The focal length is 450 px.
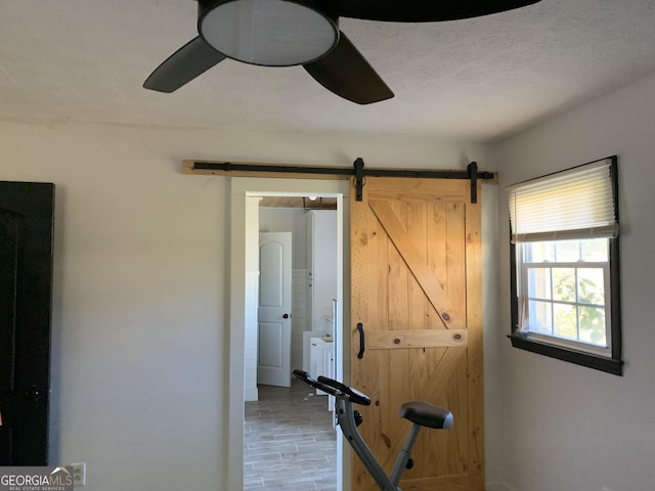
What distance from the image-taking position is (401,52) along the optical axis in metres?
1.83

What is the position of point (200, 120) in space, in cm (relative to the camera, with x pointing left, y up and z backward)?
(77, 76, -270)

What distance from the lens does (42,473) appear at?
8.30ft

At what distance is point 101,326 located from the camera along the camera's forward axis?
2707mm

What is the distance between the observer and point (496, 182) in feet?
10.5

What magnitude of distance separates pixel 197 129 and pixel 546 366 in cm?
262

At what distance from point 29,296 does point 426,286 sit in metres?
2.40

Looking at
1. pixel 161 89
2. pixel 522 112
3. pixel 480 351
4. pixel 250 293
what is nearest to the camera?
pixel 161 89

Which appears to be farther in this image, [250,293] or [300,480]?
[250,293]

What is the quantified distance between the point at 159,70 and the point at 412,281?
2105 millimetres

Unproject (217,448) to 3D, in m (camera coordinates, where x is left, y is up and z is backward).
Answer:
(0.69, -1.27, -2.81)

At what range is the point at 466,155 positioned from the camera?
10.4 ft

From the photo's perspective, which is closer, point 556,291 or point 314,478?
point 556,291

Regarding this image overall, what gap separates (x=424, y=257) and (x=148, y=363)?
1895 millimetres

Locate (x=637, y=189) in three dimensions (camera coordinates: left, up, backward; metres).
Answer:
(-1.46, 0.26, -2.12)

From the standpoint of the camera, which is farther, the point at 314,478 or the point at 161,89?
the point at 314,478

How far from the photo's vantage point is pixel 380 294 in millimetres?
2986

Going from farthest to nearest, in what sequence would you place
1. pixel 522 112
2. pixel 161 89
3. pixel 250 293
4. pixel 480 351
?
pixel 250 293
pixel 480 351
pixel 522 112
pixel 161 89

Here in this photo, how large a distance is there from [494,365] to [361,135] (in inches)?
72.9

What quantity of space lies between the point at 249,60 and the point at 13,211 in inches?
80.1

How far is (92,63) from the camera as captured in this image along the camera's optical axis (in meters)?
1.92

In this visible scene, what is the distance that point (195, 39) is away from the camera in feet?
4.12

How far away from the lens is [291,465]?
3.50 meters
